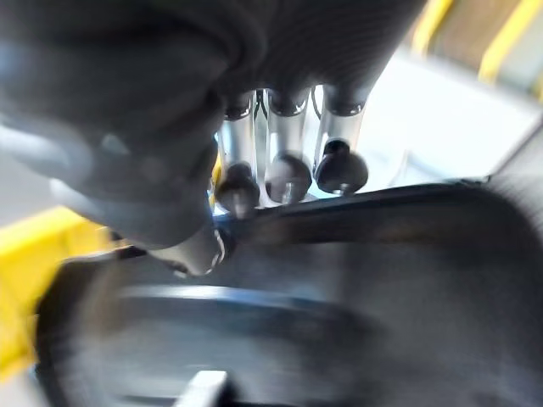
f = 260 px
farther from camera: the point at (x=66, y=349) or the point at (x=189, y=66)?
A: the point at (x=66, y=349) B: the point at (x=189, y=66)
A
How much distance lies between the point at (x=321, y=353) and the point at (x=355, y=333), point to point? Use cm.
1.4 centimeters
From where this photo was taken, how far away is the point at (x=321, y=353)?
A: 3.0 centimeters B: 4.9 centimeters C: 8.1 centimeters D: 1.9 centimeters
C
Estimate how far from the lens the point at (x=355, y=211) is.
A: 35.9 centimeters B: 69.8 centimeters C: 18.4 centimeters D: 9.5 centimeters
D
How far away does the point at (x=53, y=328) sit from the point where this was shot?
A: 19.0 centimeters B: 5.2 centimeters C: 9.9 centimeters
C
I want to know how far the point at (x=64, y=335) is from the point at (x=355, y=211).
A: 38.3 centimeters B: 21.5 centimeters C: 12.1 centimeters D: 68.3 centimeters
C
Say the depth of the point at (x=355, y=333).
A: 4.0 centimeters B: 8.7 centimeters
B
